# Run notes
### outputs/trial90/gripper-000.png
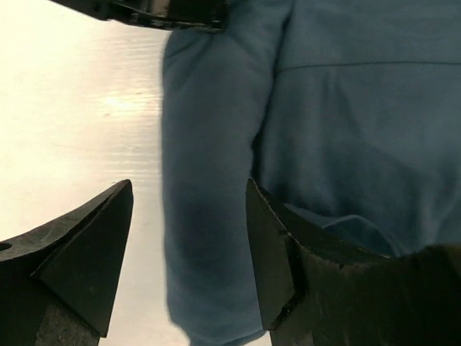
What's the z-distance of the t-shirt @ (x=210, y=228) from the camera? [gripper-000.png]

18.6 centimetres

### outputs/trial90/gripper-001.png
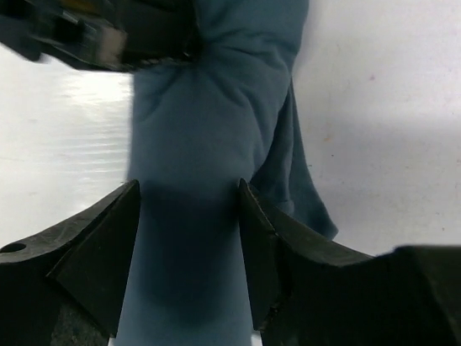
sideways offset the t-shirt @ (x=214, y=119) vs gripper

right 1.2 centimetres

